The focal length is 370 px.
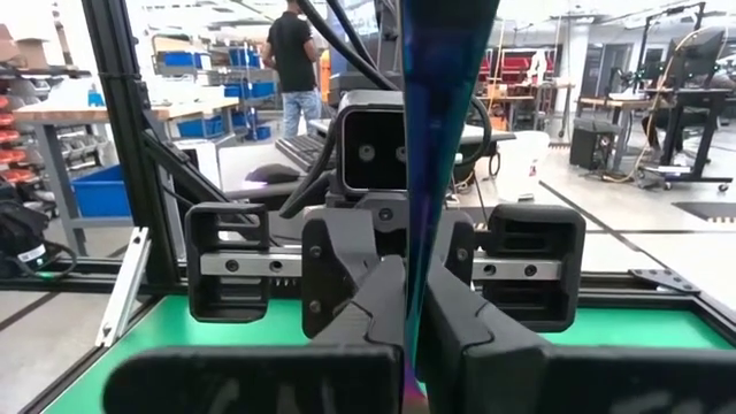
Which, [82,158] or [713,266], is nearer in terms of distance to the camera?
[713,266]

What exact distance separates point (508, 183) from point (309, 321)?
365.4cm

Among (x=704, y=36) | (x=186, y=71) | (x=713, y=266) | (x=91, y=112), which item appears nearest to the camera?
(x=91, y=112)

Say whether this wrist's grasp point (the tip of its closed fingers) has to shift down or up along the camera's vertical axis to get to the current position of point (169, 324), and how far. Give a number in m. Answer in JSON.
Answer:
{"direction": "down", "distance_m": 0.128}

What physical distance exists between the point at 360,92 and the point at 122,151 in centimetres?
39.4

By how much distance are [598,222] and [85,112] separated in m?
3.49

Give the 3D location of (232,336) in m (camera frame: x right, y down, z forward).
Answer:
(-0.170, 0.153, 0.449)

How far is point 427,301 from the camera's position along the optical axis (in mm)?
85

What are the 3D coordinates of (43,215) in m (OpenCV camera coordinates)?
(-0.526, 0.009, 0.587)

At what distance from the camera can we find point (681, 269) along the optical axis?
2263 mm

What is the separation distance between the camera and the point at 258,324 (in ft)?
1.54

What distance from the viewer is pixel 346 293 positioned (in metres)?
0.17

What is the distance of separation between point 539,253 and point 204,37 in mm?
5228

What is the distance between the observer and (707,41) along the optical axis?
3.31 meters

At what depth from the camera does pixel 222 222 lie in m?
0.19

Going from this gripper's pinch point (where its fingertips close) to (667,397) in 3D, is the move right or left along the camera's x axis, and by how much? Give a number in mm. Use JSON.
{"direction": "right", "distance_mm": 17}

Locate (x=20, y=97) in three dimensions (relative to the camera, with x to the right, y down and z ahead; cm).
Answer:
(-249.6, -79.5, 261.4)

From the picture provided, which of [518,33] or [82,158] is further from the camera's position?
[518,33]

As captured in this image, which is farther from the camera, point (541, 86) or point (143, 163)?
point (541, 86)

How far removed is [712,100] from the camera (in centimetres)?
337.8

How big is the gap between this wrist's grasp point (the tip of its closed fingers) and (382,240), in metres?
0.08

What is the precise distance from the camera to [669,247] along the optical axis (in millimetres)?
2552

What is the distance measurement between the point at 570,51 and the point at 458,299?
5470mm

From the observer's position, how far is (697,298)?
1.582ft

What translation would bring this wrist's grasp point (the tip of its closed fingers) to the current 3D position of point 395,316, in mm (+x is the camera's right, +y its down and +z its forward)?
(-7, 1, -41)

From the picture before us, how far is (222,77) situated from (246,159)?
4014 mm

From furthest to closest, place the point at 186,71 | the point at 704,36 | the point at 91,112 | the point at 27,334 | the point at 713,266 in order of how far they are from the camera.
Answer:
the point at 186,71 > the point at 704,36 > the point at 713,266 > the point at 91,112 > the point at 27,334
